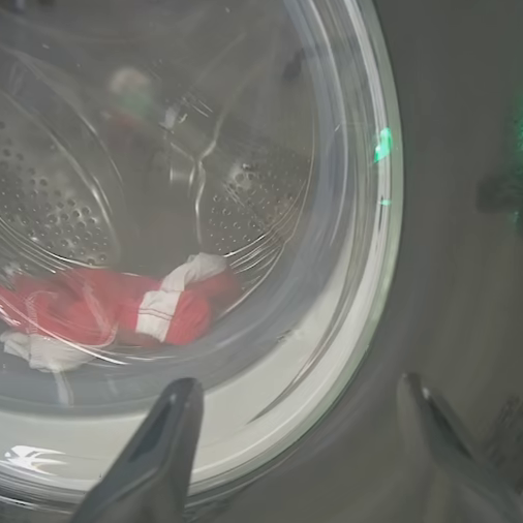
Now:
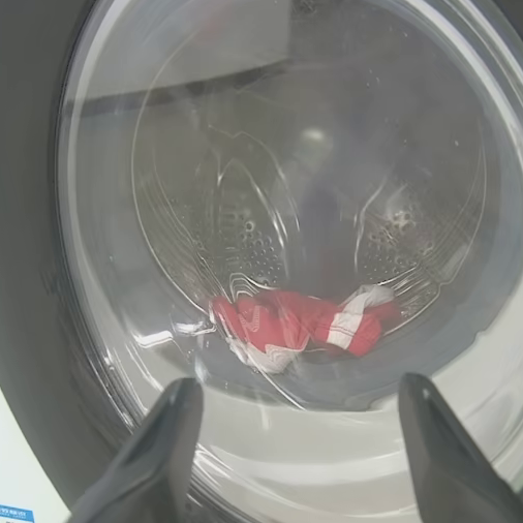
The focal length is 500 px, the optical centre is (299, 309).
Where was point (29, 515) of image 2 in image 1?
out of view
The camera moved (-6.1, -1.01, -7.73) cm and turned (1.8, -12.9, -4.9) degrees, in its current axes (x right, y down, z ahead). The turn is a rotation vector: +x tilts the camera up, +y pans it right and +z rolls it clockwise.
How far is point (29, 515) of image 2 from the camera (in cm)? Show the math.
Match in image 1: out of view, so can't triangulate
Depth ≈ 50.3 cm
